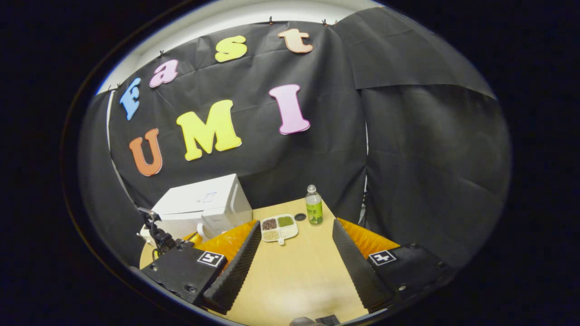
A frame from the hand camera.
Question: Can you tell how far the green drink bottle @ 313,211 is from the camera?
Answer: Its depth is about 0.502 m.

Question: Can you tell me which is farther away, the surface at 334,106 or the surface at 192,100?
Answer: The surface at 334,106 is more distant.

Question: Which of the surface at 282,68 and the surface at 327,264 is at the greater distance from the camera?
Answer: The surface at 282,68 lies farther out.

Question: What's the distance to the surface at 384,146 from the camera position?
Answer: 0.767 m from the camera.

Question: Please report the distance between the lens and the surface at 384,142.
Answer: 0.759 m, roughly.

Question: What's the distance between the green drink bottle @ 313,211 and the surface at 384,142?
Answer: Best guess: 0.656 m.

